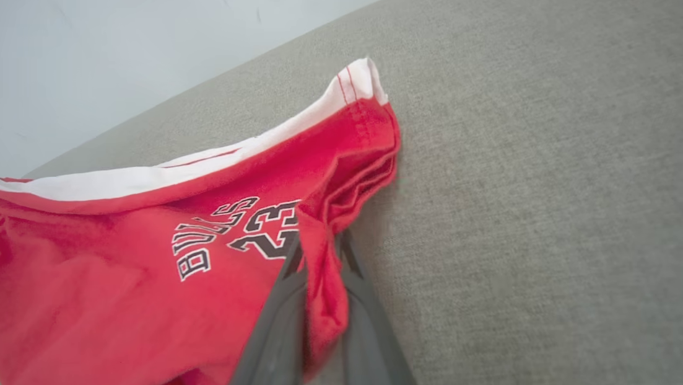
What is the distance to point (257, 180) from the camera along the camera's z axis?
0.178 m

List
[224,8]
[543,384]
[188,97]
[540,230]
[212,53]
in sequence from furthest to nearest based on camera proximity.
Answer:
[212,53]
[224,8]
[188,97]
[540,230]
[543,384]

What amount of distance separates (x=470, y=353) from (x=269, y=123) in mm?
197

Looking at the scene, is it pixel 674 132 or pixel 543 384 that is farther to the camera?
pixel 674 132

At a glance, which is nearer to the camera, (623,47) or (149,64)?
(623,47)

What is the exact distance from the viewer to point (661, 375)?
0.250 feet

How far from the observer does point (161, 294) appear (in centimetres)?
14.6

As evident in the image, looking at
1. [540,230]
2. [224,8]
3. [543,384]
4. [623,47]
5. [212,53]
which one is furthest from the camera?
[212,53]

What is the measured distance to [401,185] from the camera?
0.483 feet

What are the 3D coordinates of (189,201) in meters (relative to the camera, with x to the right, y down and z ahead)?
(-0.095, 0.006, 0.187)

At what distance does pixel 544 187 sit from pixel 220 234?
6.04 inches

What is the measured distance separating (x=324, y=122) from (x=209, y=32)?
0.444 m

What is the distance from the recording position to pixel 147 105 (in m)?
0.577

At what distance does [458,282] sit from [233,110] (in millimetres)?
242

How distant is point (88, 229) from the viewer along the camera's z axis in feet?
0.642

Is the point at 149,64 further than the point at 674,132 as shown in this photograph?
Yes

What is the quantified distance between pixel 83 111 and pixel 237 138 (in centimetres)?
56.1

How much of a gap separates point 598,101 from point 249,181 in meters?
0.175

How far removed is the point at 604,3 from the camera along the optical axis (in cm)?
17.6

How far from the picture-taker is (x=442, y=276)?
0.376 ft

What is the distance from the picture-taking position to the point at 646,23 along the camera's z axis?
0.503 ft

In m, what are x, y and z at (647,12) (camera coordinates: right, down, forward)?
(0.158, -0.093, 0.158)

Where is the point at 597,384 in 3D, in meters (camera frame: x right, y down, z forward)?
(0.075, 0.055, 0.081)
